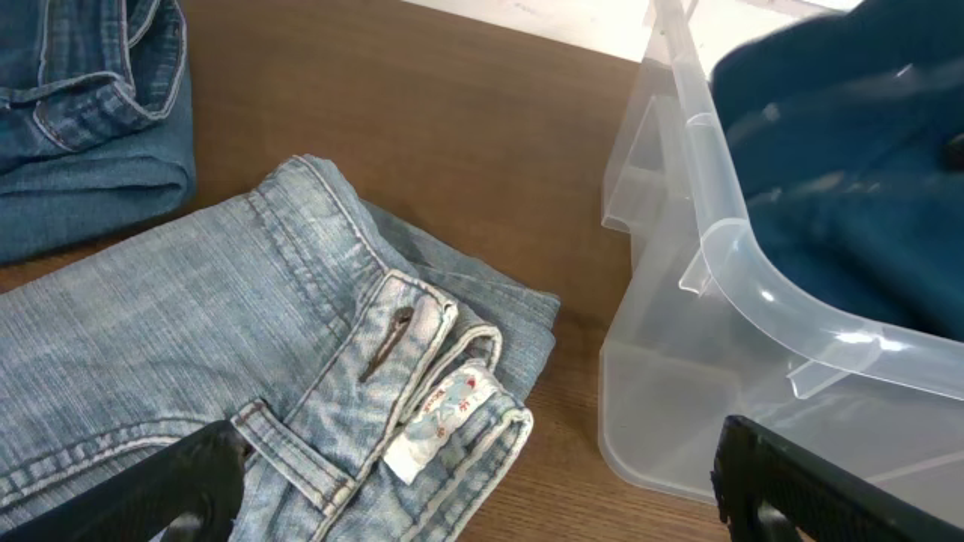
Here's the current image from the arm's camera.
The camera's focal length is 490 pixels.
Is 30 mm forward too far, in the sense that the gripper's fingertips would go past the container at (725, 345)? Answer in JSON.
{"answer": false}
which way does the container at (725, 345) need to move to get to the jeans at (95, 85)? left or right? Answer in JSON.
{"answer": "left"}
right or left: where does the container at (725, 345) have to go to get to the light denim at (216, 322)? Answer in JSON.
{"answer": "left"}
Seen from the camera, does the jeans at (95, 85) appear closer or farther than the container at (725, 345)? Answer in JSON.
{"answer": "farther"}
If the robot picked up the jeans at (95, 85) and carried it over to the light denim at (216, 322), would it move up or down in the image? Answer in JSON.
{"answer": "down"}
